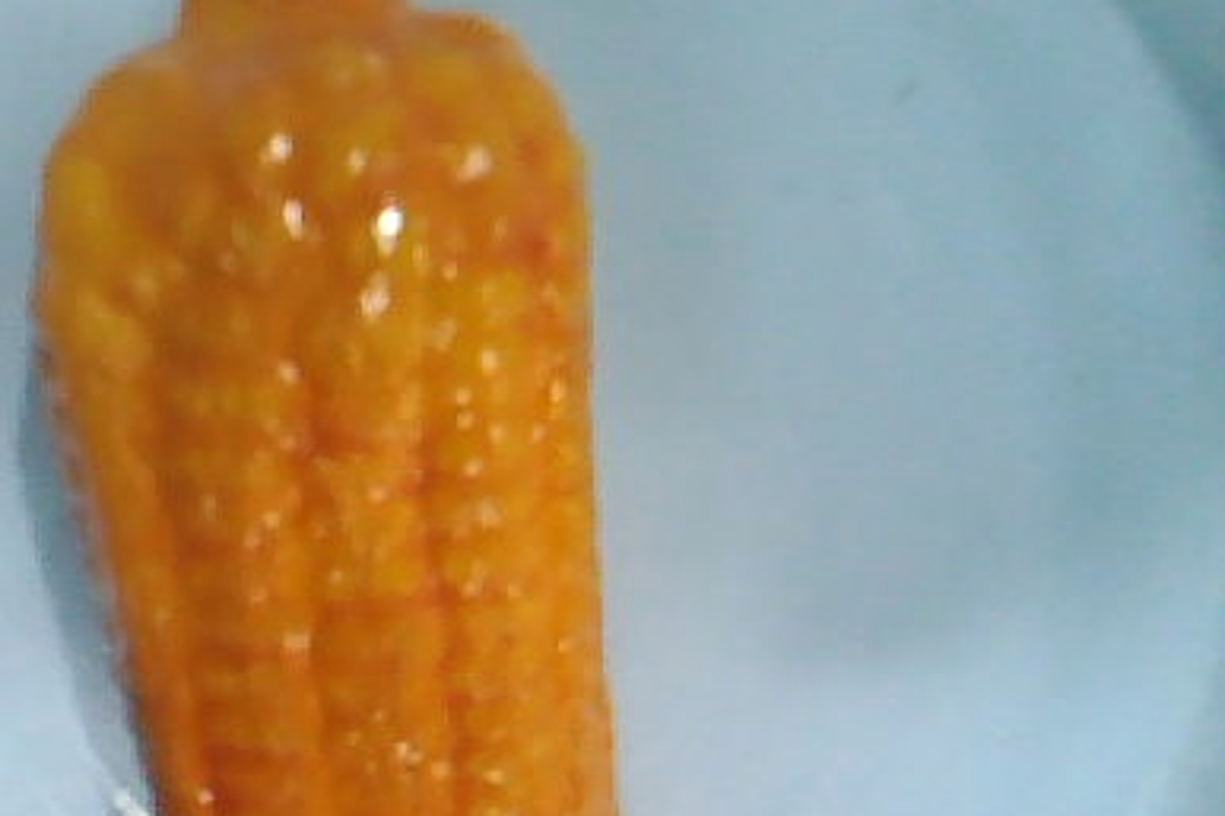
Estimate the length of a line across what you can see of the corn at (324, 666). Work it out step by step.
Physical size ~ 3.6 cm
Edge pixels: (132, 679), (601, 649)
Size in the image = sqrt((601 - 132)**2 + (679 - 649)**2) = 470 px
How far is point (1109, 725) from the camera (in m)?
0.161
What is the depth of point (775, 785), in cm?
16.3
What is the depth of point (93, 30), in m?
0.142
